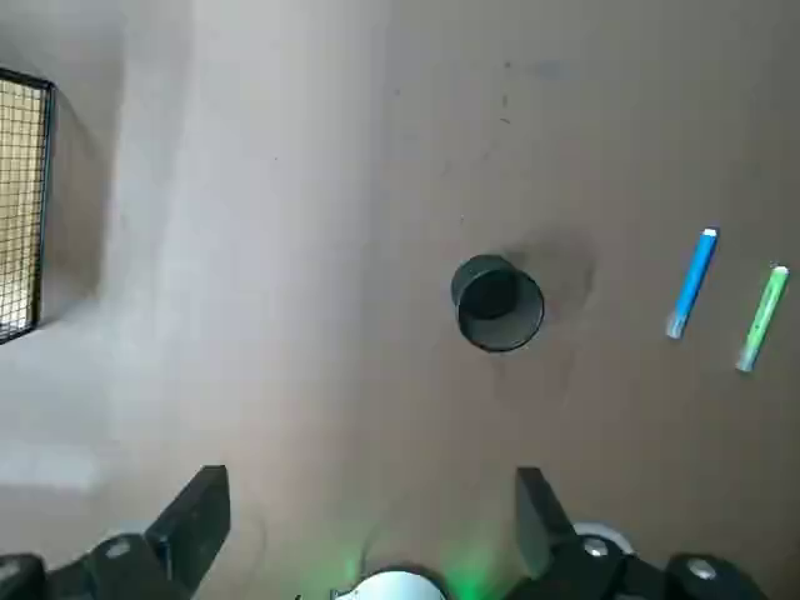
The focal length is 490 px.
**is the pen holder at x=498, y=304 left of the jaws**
Nope.

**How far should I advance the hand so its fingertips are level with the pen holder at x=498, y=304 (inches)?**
15.7

